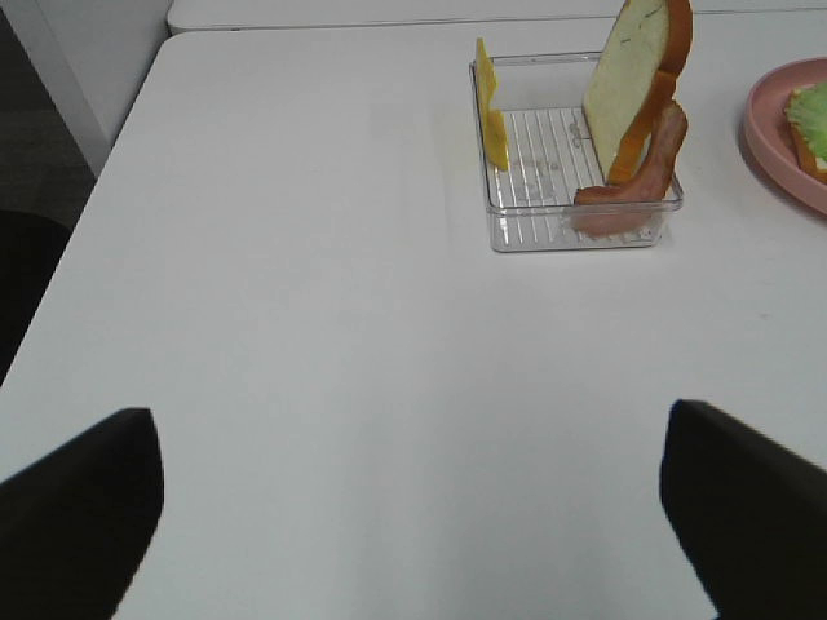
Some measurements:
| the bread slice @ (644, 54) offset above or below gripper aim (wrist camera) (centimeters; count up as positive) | 6.1 |
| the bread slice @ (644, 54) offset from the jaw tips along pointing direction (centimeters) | 38.6 |
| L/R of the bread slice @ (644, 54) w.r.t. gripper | right |
